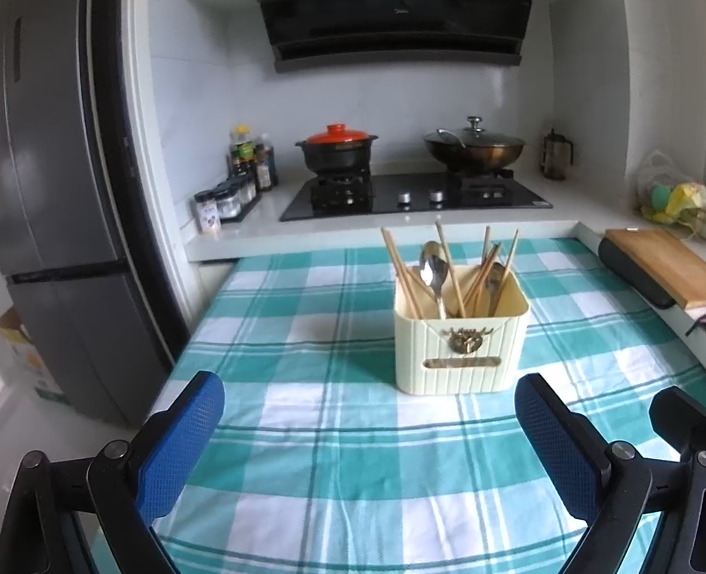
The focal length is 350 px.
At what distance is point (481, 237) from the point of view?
0.793m

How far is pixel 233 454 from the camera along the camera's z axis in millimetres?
377

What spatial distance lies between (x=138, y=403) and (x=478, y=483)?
4.180 feet

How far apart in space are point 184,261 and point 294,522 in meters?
0.726

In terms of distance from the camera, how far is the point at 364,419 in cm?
41.5

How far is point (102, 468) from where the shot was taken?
6.0cm

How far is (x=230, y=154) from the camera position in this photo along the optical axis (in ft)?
3.711

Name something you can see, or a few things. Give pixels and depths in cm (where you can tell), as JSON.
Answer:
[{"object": "cream utensil holder", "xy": [461, 348], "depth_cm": 38.5}, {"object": "wooden cutting board", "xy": [672, 275]}, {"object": "wok", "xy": [475, 148], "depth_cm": 85.2}, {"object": "teal checked tablecloth", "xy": [348, 467], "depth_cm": 35.6}, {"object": "red-lidded pot", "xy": [337, 150], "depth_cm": 94.0}, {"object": "grey fridge", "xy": [43, 196]}]

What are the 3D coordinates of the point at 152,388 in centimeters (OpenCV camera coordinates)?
(-71.0, 36.2, 105.1)

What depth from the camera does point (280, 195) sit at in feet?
3.746

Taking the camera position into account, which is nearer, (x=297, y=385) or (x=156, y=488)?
(x=156, y=488)

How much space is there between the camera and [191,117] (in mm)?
842

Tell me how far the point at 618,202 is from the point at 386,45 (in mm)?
918

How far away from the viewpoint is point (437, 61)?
1067 mm

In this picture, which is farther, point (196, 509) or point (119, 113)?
point (119, 113)

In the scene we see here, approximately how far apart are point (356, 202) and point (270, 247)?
28.8cm

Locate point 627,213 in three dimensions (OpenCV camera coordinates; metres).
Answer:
(0.809, -0.213, 0.780)

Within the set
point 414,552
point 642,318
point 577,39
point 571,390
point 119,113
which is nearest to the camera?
point 414,552
